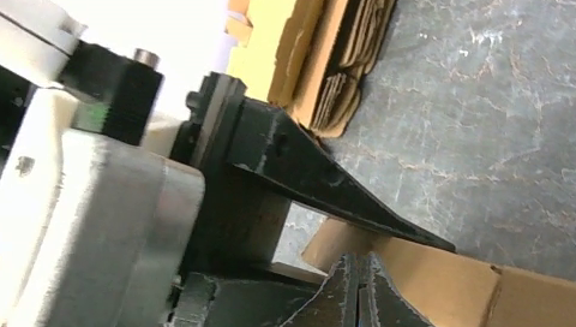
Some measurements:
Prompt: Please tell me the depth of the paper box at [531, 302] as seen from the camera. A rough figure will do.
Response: 0.15 metres

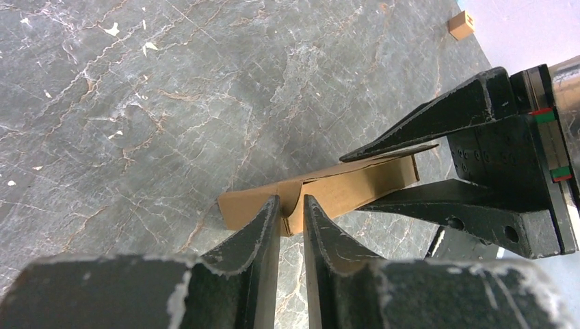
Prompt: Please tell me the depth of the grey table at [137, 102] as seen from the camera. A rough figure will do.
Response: 0.21 metres

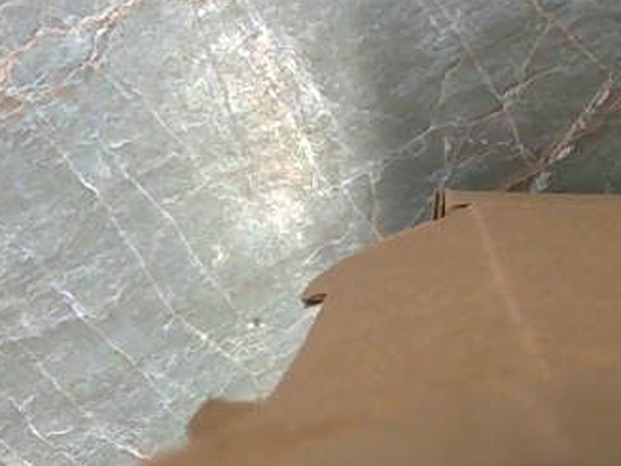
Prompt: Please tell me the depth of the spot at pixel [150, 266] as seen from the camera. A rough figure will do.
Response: 0.16 metres

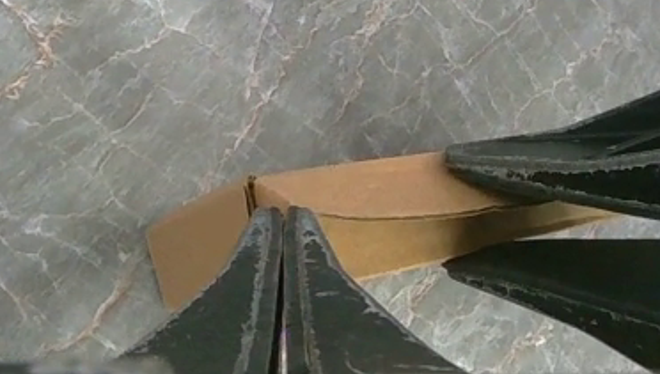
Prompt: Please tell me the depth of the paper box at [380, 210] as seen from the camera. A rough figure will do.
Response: 0.17 metres

